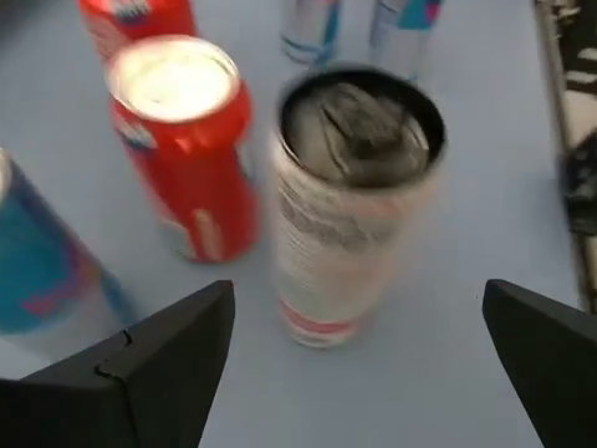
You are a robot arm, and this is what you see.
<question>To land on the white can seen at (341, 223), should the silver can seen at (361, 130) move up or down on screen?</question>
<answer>down</answer>
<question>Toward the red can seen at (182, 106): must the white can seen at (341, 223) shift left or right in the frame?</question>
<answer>left</answer>
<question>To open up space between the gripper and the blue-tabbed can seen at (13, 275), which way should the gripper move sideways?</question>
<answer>right</answer>
